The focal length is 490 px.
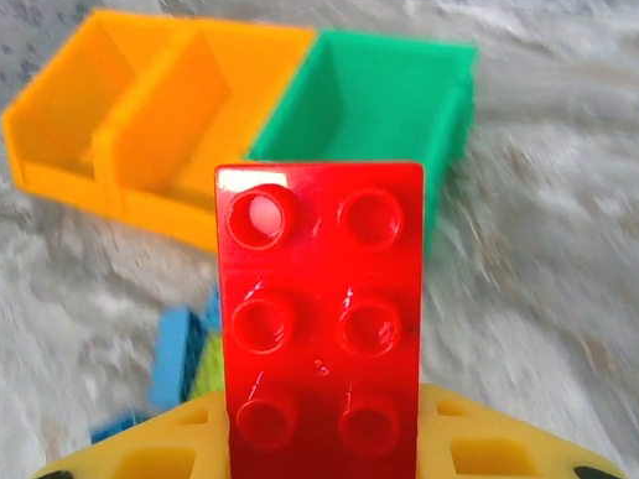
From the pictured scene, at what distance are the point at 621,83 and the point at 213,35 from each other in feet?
1.083

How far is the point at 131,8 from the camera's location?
596 mm

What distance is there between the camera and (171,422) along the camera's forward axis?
0.078 metres

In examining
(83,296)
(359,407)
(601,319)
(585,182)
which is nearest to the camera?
(359,407)

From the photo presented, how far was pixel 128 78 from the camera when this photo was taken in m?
0.495

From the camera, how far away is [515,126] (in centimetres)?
37.7

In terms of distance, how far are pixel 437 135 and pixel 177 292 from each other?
8.77 inches

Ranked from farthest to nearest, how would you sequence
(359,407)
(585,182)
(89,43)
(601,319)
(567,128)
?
(89,43) > (567,128) > (585,182) > (601,319) > (359,407)

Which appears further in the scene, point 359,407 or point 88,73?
point 88,73

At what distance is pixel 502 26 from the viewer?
435mm

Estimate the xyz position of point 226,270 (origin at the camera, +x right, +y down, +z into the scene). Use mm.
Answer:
(-13, 4, 69)

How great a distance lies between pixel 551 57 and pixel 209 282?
33.7cm

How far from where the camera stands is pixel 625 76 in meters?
0.377

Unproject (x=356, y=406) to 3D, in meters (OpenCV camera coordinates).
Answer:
(0.005, 0.023, 0.068)

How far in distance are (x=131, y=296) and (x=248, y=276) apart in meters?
0.341

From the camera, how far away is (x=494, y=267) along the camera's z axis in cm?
32.4

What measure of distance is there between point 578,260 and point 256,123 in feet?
0.930

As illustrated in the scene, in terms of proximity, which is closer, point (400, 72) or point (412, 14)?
point (400, 72)

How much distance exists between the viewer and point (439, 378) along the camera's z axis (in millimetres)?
298

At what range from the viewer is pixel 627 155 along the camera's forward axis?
34.3cm

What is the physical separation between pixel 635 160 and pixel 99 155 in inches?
15.35

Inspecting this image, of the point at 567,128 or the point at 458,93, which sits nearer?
the point at 458,93

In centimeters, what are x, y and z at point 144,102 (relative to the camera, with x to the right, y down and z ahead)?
(-13.5, -10.6, 36.8)
